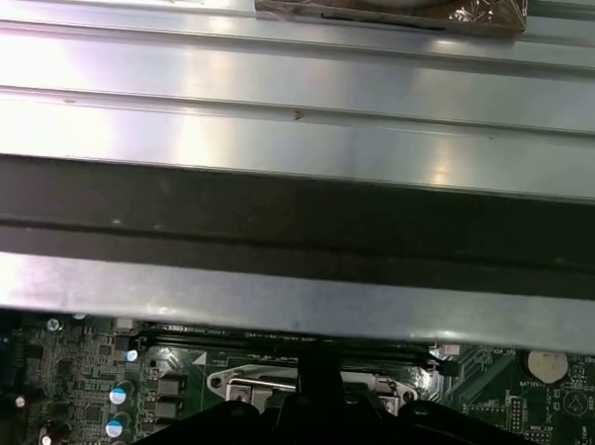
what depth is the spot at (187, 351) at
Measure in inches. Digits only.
7.5
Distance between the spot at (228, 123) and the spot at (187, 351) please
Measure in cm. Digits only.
12.9
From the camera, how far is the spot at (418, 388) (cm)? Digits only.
19.2
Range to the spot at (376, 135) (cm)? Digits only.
23.4
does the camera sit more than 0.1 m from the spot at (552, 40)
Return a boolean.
true
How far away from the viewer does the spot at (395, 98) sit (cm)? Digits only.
23.5
